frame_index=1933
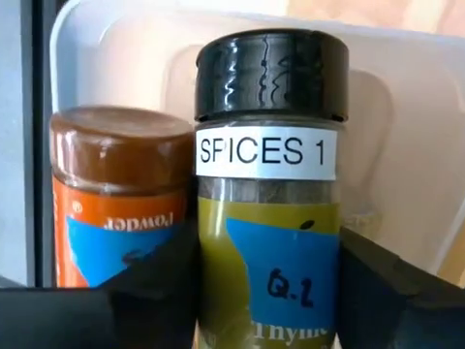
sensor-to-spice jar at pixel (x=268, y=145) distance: 7.5 centimetres
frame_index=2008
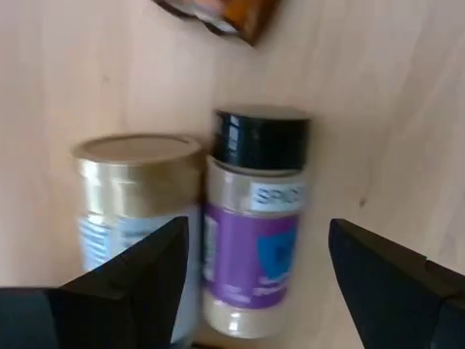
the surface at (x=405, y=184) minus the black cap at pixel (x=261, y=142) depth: 4.6 centimetres
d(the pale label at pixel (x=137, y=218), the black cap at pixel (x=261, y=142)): 6.0 centimetres
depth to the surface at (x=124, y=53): 16.4 centimetres
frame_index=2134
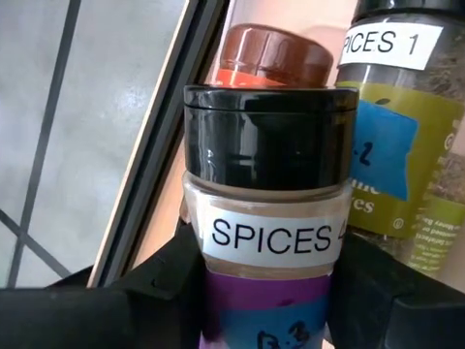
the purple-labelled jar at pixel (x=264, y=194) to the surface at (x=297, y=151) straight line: 1.1 centimetres
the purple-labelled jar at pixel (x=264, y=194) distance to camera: 6.5 centimetres
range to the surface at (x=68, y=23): 144.0 centimetres
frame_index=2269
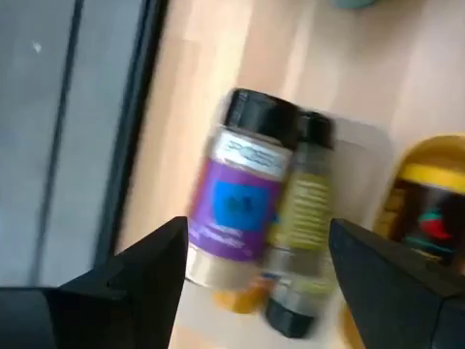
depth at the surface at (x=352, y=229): 9.5 centimetres
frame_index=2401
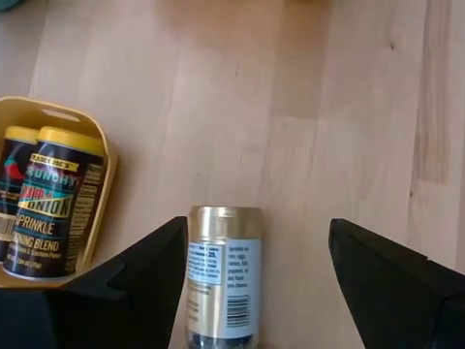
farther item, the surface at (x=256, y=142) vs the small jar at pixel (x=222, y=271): The surface at (x=256, y=142)
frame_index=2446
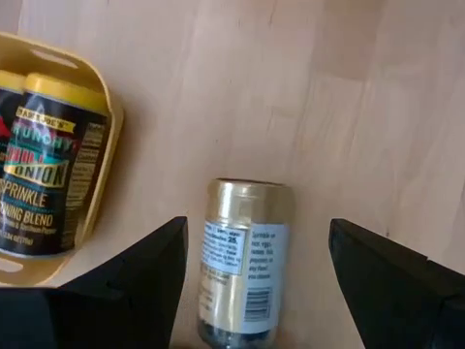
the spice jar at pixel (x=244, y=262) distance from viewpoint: 19.8 centimetres
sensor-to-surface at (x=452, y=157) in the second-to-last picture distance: 30.5 centimetres
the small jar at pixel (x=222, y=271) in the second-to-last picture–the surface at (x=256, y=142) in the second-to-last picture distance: 12.9 centimetres
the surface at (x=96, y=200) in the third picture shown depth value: 144.5 centimetres
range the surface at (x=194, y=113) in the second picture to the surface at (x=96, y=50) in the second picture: 6.1 centimetres
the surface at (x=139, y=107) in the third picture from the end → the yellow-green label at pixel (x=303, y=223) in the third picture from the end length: 23.6 centimetres
